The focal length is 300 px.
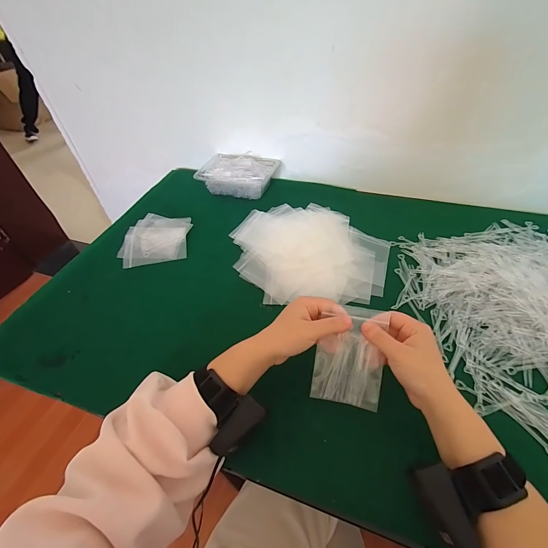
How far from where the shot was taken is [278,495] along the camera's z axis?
448mm

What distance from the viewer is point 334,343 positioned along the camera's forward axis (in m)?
0.38

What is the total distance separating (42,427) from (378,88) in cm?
154.6

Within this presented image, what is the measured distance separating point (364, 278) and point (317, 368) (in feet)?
0.67

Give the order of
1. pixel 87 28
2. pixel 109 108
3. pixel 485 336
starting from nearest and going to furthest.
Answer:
pixel 485 336 < pixel 87 28 < pixel 109 108

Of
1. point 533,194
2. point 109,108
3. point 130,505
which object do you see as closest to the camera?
point 130,505

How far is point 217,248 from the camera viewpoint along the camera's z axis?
2.001 ft

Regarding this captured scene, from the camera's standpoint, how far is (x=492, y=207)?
627 millimetres

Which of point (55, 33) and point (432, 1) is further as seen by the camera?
point (55, 33)

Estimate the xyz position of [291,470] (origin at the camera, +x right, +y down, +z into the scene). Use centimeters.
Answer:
(2.6, 29.8, 45.8)

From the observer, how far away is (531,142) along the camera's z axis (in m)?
0.57

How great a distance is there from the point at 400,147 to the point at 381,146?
38 millimetres

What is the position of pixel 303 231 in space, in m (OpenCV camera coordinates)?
(0.055, -0.079, 0.563)

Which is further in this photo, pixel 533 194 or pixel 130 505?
pixel 533 194

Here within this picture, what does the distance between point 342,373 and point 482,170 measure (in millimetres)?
515

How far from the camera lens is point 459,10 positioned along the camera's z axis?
511mm

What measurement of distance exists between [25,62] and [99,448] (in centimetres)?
94.0

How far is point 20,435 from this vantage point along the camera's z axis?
3.674 ft

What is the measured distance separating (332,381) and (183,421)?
0.18 meters

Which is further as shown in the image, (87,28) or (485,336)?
(87,28)

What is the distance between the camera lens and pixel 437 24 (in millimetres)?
527

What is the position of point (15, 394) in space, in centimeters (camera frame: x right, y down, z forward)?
(-100.9, 47.2, 118.1)

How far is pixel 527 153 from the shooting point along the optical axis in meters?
0.57
